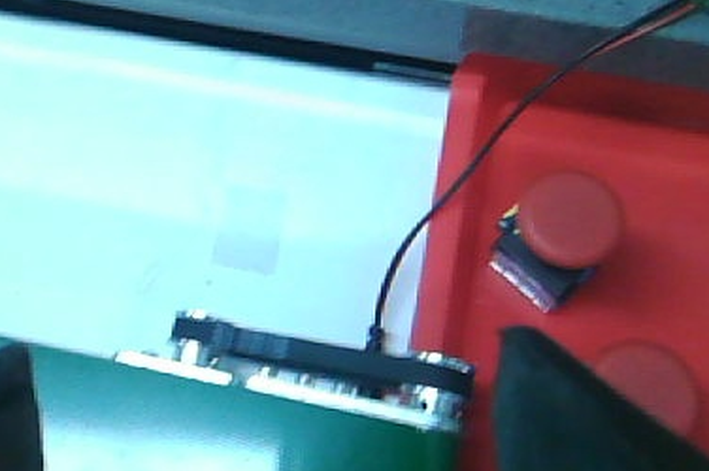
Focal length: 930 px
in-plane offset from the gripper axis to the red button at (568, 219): 11.0 cm to the right, 7.1 cm down
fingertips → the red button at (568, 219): 25.2 cm
